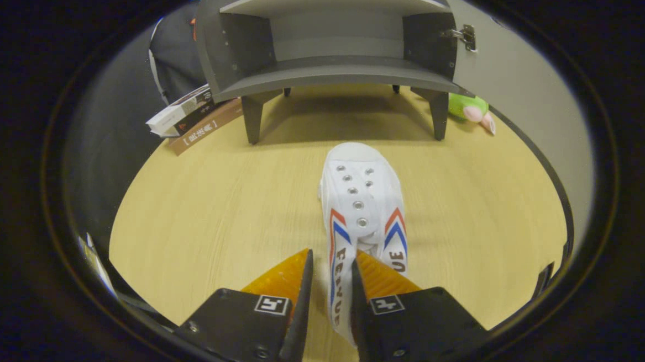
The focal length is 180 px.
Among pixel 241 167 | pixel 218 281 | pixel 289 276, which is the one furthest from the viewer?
pixel 241 167

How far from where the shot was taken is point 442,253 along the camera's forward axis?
146 mm

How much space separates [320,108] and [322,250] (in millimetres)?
325

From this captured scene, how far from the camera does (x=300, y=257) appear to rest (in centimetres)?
13.0

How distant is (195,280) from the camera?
143 millimetres

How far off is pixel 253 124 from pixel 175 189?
0.666 ft

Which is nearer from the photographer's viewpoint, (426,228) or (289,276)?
(289,276)

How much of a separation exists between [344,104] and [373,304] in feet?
1.34

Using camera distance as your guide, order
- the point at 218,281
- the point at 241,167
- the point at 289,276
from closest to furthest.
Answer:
1. the point at 289,276
2. the point at 218,281
3. the point at 241,167

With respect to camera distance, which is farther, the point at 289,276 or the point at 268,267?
the point at 268,267

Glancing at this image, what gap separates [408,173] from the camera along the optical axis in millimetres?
224

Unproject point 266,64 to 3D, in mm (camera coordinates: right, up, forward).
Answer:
(-135, 315, 327)

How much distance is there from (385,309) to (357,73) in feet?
0.79

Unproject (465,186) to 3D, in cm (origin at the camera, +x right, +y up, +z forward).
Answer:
(20.2, -0.8, 19.8)

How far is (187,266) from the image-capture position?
0.15 meters

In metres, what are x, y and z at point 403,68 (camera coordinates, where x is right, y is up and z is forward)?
(0.121, 0.199, 0.205)

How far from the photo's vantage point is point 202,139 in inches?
14.08

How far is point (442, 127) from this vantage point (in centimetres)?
24.5

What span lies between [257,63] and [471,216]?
48.7cm

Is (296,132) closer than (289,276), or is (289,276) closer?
(289,276)

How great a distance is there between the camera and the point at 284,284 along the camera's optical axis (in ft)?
0.30

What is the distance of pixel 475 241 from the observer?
5.68 inches

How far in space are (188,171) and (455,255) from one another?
0.44 metres
